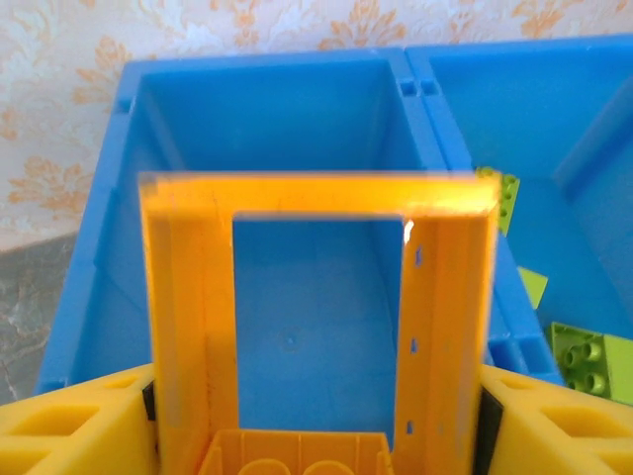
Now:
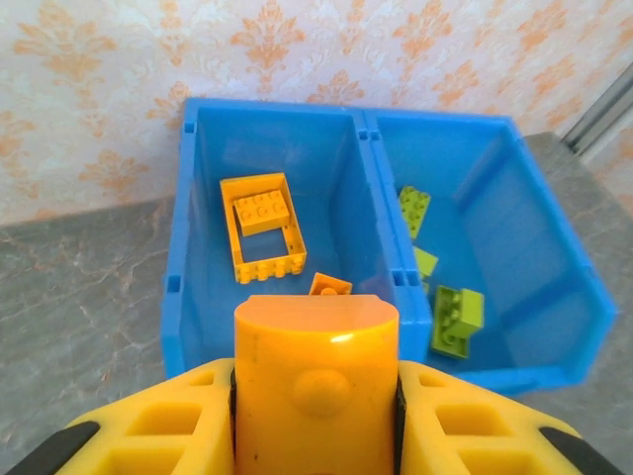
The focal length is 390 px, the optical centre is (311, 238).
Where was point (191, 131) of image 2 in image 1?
[126, 110]
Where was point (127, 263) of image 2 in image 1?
hidden
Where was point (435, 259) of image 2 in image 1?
[544, 280]
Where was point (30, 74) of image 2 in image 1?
out of view
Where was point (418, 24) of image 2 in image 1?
out of view
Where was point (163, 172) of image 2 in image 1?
hidden
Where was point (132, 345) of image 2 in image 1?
hidden
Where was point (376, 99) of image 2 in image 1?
[425, 39]
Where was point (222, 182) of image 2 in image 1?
hidden
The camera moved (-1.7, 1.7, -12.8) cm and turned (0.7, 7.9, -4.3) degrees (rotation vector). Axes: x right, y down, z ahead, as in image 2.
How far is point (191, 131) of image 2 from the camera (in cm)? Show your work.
Match in image 1: (126, 110)
Lens distortion: small
Corrected for the turn = (126, 110) rotated by (-0.7, -7.9, 4.3) degrees = (67, 89)
Shift in x = 67 − 191 = -124 px
Pixels from centre = 67 − 311 = -244 px
Depth = (focal length × move right − pixels from centre × move ahead) / shift = (390 × (-1.7) − (-244) × (-12.8)) / (-124) = (-663 − 3123.2) / (-124) = -3786.2 / (-124) = 30.5 cm
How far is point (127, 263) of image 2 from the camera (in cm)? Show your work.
Match in image 1: hidden, so can't triangulate
Depth ≈ 35.4 cm
